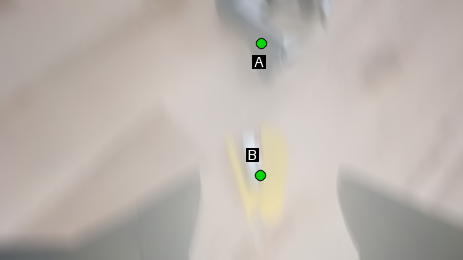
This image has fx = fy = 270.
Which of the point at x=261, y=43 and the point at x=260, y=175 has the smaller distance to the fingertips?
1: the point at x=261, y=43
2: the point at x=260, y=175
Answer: 2
